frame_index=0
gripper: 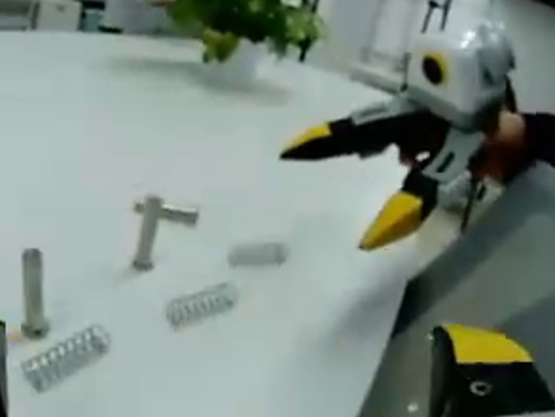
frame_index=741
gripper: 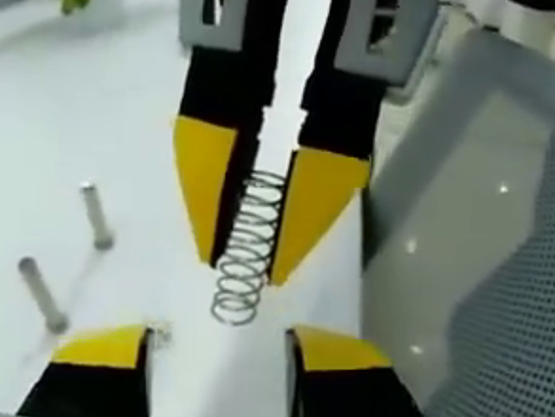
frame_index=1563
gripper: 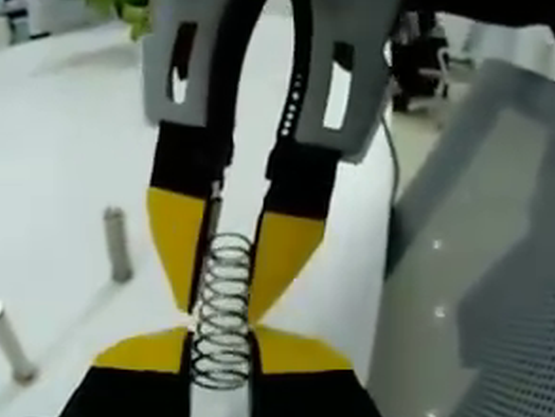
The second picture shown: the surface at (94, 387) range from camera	0.07 m
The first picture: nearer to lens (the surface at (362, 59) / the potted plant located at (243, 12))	the potted plant located at (243, 12)
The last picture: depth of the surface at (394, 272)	0.34 m
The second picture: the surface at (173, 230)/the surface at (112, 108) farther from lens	the surface at (112, 108)
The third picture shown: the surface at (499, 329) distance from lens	0.20 m
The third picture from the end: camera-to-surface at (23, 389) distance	0.16 m
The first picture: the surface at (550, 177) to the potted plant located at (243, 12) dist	0.72 m
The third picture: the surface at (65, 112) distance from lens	0.55 m
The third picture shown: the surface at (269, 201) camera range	0.12 m
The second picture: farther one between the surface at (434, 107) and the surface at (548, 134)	the surface at (434, 107)
